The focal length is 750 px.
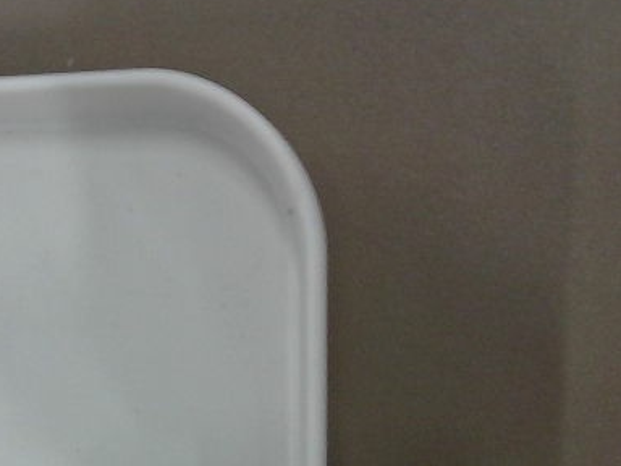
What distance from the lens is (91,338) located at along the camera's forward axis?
175 mm

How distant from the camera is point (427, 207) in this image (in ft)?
0.536

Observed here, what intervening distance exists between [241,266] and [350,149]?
36 millimetres

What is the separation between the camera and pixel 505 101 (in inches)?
6.25

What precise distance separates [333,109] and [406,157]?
1.9 cm

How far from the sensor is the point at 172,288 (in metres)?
0.173

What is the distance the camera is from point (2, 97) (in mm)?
174

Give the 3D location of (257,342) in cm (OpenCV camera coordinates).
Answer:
(-1.2, 2.5, 17.0)

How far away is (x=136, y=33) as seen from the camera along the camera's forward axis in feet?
0.576

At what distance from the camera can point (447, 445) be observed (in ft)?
0.550

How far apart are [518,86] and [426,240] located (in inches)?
1.45

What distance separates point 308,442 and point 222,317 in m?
0.034

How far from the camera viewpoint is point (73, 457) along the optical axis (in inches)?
6.92

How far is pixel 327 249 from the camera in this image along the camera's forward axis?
169mm

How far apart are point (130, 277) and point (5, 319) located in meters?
0.034

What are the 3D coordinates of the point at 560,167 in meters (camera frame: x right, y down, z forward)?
(0.051, -0.013, 0.158)

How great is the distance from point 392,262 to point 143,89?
69 millimetres

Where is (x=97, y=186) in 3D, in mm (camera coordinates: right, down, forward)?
(-51, -11, 175)
